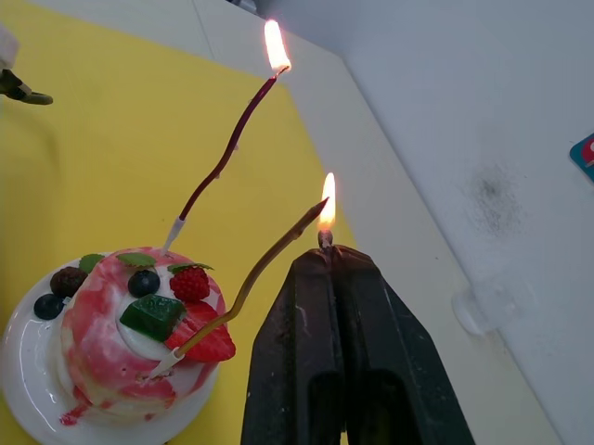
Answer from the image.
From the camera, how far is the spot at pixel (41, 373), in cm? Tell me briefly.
Seen from the camera, the spot at pixel (41, 373) lies at a depth of 19.9cm.
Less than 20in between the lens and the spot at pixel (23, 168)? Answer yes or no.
yes
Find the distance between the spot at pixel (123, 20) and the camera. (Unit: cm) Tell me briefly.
The range from the camera to the spot at pixel (123, 20) is 45.3cm.
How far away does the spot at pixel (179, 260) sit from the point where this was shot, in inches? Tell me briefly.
The spot at pixel (179, 260) lies at roughly 8.4in from the camera.
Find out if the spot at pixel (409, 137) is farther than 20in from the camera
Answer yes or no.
yes
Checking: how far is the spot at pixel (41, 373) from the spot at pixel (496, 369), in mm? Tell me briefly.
Straight-line distance, the spot at pixel (41, 373) to the spot at pixel (496, 369): 592mm.
